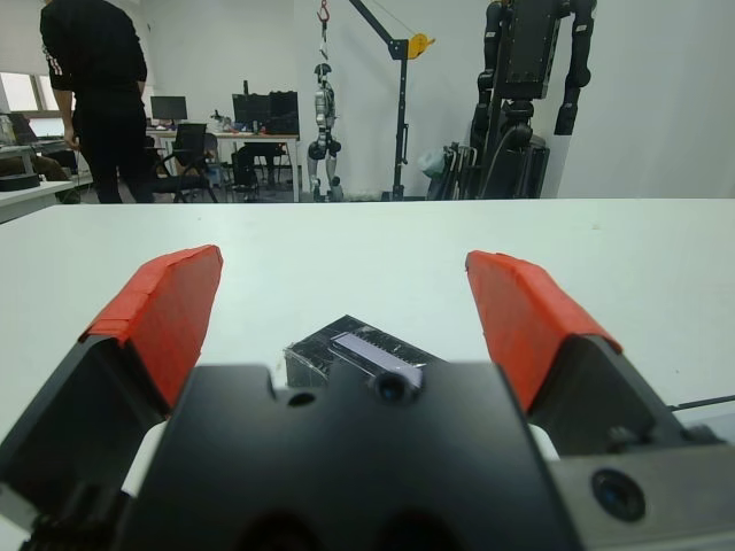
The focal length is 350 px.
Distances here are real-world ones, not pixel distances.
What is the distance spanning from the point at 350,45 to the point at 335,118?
1.747 feet

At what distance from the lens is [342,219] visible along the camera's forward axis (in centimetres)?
60.4

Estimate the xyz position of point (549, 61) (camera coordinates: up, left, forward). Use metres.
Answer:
(1.028, -0.921, 1.543)

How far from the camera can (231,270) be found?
0.407 m

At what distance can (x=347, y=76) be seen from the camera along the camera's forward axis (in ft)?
9.095

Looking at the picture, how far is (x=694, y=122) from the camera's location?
6.655ft

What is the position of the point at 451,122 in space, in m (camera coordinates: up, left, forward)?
(1.385, -0.883, 2.868)

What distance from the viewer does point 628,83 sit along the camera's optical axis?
2.067 metres

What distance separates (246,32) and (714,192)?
4129 mm

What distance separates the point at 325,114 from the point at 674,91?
2291mm

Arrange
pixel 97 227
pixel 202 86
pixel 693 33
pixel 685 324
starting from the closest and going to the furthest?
pixel 685 324 → pixel 97 227 → pixel 693 33 → pixel 202 86

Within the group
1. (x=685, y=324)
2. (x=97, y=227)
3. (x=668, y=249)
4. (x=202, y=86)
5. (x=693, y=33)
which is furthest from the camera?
(x=202, y=86)

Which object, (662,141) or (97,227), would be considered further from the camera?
(662,141)

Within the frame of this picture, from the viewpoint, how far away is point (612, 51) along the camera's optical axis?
2.032m

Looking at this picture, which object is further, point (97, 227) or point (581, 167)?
point (581, 167)

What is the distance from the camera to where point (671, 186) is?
2207 millimetres

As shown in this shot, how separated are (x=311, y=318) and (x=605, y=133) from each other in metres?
2.770

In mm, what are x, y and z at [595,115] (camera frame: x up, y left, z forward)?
(1115, -1604, 2193)

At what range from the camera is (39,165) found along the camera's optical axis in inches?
92.37

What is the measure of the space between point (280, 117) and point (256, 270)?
11.698ft

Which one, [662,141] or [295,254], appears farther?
[662,141]

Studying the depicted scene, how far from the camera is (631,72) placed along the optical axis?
6.700ft

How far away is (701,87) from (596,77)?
1.944ft
